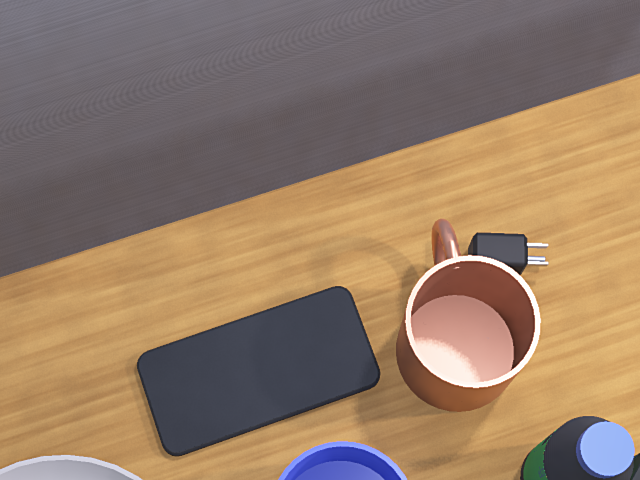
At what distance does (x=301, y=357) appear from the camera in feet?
3.01

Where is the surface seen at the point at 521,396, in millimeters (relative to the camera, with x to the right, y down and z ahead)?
(136, 106, 920)

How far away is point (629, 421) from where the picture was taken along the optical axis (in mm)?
916

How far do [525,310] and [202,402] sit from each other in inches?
8.75

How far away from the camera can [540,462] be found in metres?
0.83

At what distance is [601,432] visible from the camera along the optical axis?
29.95 inches

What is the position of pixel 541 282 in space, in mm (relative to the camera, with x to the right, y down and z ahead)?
(153, 29, 942)

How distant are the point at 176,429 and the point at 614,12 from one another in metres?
0.96

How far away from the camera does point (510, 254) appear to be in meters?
0.91

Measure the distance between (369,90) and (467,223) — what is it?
2.267 ft

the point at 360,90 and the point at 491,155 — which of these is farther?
the point at 360,90

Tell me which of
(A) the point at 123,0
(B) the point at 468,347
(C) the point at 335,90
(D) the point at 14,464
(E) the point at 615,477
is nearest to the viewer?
(E) the point at 615,477

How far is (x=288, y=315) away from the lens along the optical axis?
925 mm

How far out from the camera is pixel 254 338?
3.020ft

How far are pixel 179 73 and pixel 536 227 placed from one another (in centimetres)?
55.7

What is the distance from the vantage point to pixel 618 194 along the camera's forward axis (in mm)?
960

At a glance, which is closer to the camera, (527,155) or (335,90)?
(527,155)
